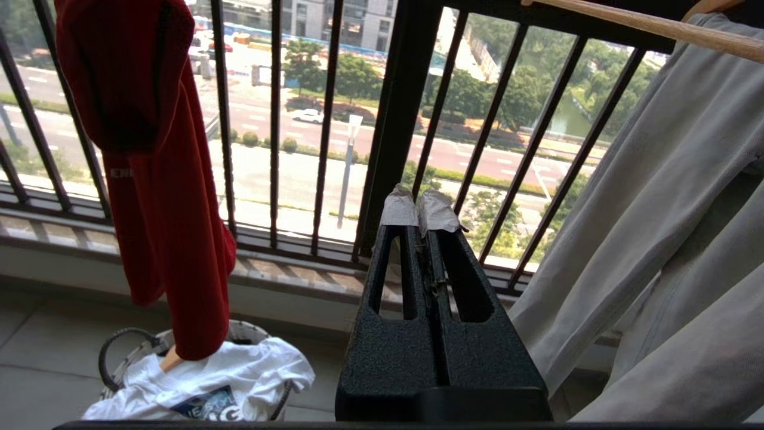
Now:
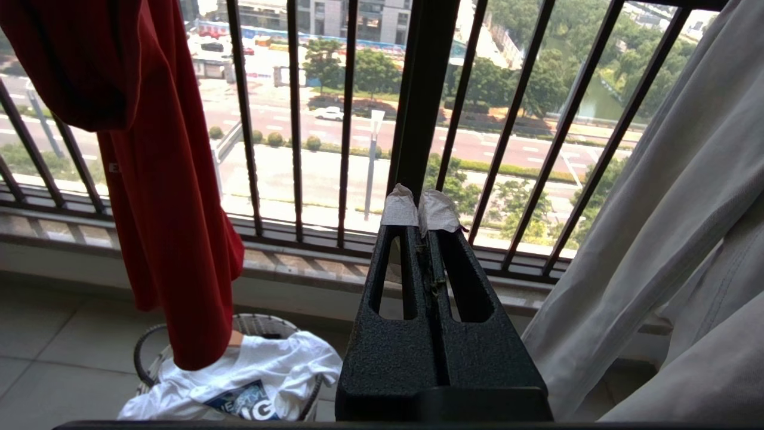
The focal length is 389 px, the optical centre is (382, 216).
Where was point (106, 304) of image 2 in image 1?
[67, 303]
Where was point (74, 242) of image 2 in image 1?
[37, 240]
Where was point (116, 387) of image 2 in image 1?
[78, 391]
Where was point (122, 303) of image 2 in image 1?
[86, 304]
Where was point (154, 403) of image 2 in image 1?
[119, 408]
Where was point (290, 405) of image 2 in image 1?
[258, 411]
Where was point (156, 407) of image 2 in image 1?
[120, 412]
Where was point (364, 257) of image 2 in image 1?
[338, 264]
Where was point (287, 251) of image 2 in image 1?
[261, 256]
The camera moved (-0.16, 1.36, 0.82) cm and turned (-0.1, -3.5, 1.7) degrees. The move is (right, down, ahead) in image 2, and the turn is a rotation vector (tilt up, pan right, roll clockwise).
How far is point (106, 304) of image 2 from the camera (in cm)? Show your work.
In image 1: (67, 303)
Lens distortion: small
With the camera's turn undone = (67, 303) rotated by (0.1, 3.5, -1.7) degrees = (107, 307)
Disparity in y = 307 - 304 = 3 px, too small to triangulate
Estimated depth ≈ 136.3 cm
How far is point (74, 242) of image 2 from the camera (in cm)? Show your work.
In image 1: (37, 240)
Lens distortion: small
With the camera's turn undone = (37, 240) rotated by (0.1, 3.5, -1.7) degrees = (78, 248)
Disparity in y = 248 - 242 = 6 px, too small to triangulate
Estimated depth ≈ 122.4 cm
